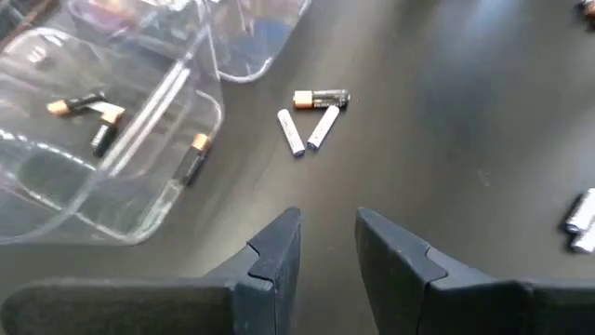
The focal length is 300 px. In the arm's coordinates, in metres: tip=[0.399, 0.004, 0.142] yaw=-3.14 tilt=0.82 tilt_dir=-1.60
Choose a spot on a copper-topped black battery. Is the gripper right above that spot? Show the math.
Copper-topped black battery: at (67, 106)
Going straight down, the gripper lands at: (309, 275)
Gap right in the image ≈ -0.219 m
Gap up in the image ≈ 0.141 m
Image right, in the arm's axes = (cos(yaw), sin(yaw)) = (cos(-3.14), sin(-3.14)) = (-1.000, -0.002)
Image up, in the arm's axes = (-sin(yaw), cos(yaw)) = (0.002, -1.000)
Move = gap right × image right + gap up × image up = -0.219 × (-1.000, -0.002) + 0.141 × (0.002, -1.000) = (0.219, -0.141) m
Goal = tip + move = (0.399, 0.004) + (0.219, -0.141) = (0.618, -0.137) m
Distance to move = √(0.219² + (-0.141)²) = 0.260 m
Lined up (within 0.02 m)? 0.260 ≥ 0.02, so no
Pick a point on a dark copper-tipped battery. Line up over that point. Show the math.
Dark copper-tipped battery: at (309, 99)
Going straight down, the gripper lands at: (309, 275)
Gap right in the image ≈ 0.000 m
Gap up in the image ≈ 0.147 m
Image right, in the arm's axes = (cos(yaw), sin(yaw)) = (cos(-3.14), sin(-3.14)) = (-1.000, -0.002)
Image up, in the arm's axes = (-sin(yaw), cos(yaw)) = (0.002, -1.000)
Move = gap right × image right + gap up × image up = 0.000 × (-1.000, -0.002) + 0.147 × (0.002, -1.000) = (0.000, -0.147) m
Goal = tip + move = (0.399, 0.004) + (0.000, -0.147) = (0.399, -0.143) m
Distance to move = √(0.000² + (-0.147)²) = 0.147 m
Lined up already (within 0.02 m)? 0.147 ≥ 0.02, so no
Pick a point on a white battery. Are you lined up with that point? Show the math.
White battery: at (321, 130)
Going straight down, the gripper lands at: (309, 275)
Gap right in the image ≈ 0.010 m
Gap up in the image ≈ 0.118 m
Image right, in the arm's axes = (cos(yaw), sin(yaw)) = (cos(-3.14), sin(-3.14)) = (-1.000, -0.002)
Image up, in the arm's axes = (-sin(yaw), cos(yaw)) = (0.002, -1.000)
Move = gap right × image right + gap up × image up = 0.010 × (-1.000, -0.002) + 0.118 × (0.002, -1.000) = (-0.010, -0.118) m
Goal = tip + move = (0.399, 0.004) + (-0.010, -0.118) = (0.389, -0.114) m
Distance to move = √((-0.010)² + (-0.118)²) = 0.118 m
Lined up (within 0.02 m)? 0.118 ≥ 0.02, so no
